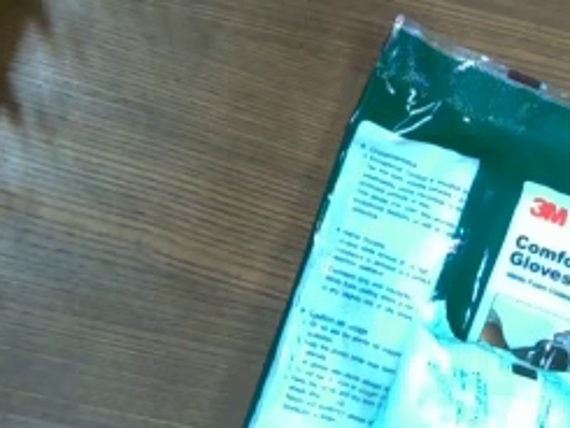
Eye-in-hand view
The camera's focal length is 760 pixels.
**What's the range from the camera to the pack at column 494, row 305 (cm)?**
29.4 cm

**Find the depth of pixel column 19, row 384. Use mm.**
307 mm

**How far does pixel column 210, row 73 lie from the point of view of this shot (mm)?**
311 mm

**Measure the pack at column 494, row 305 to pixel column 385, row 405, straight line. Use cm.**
5.7 cm

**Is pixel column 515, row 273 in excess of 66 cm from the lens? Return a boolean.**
false

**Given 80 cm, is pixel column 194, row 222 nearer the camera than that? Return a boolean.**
true

